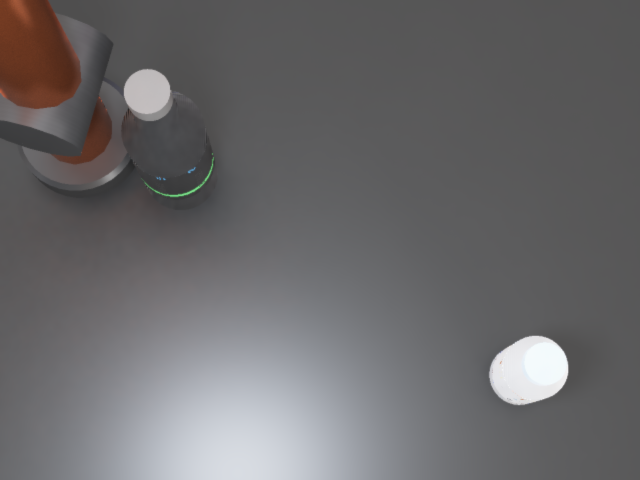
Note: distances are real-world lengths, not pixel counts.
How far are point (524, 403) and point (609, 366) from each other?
0.270 ft

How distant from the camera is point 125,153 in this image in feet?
3.29

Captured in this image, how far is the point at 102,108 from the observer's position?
959mm

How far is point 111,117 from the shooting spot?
1.01m

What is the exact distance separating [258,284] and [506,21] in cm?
30.7

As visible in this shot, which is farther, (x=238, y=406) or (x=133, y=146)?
(x=238, y=406)

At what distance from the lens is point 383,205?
1.03 metres

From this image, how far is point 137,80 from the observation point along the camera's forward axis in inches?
31.91

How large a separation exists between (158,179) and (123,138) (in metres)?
0.05

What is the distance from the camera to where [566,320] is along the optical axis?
101.8 centimetres

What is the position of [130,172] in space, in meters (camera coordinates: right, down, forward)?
(-0.156, -0.055, 1.029)

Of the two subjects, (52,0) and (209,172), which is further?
(52,0)

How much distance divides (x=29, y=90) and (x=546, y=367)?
40.6 cm

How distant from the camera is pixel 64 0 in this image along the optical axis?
1.06 meters

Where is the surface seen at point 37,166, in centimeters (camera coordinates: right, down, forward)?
(-22.5, -5.9, 100.0)

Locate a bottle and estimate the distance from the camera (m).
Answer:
[167,142], 0.867 m

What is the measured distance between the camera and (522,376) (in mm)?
914

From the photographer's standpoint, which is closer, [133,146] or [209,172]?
[133,146]
